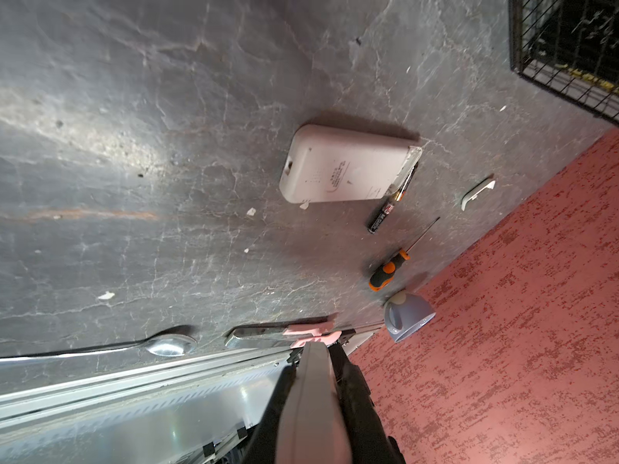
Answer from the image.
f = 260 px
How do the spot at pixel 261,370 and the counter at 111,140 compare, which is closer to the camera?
the counter at 111,140
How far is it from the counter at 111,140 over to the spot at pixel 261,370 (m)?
roughly 0.469m
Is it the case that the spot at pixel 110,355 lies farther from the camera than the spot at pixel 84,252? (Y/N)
Y
